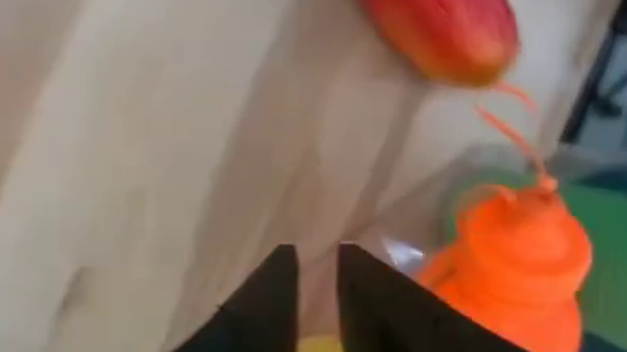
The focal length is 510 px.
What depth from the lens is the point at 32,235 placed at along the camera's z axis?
0.225 meters

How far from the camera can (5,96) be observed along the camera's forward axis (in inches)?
8.25

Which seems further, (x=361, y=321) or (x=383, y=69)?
(x=383, y=69)

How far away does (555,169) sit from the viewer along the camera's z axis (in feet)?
1.277

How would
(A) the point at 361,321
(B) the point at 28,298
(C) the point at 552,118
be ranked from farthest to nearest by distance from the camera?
(C) the point at 552,118 > (B) the point at 28,298 > (A) the point at 361,321

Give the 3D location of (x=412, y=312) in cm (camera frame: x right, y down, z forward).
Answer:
(1.4, 2.0, 7.4)

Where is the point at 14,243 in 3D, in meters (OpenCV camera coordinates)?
(-0.138, 0.031, 0.222)

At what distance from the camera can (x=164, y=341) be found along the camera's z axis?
0.878 feet

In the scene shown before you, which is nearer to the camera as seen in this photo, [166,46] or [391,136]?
[166,46]

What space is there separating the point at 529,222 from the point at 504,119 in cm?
17.6

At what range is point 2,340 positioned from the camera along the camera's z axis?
227mm

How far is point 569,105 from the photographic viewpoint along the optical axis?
0.387 meters

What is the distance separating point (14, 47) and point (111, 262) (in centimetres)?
10.9

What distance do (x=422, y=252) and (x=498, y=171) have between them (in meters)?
0.078

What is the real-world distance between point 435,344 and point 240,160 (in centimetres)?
21.3

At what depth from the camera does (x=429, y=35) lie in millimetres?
257

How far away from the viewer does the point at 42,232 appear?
0.745 feet

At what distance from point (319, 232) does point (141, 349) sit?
11.8cm

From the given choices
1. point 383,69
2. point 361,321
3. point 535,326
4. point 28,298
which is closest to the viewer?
point 361,321

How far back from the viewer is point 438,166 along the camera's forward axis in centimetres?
33.7

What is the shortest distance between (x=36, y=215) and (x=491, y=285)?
0.652 feet

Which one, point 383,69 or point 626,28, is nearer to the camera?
point 383,69

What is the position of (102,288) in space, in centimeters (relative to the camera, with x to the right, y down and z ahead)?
(-10.6, 5.6, 24.6)
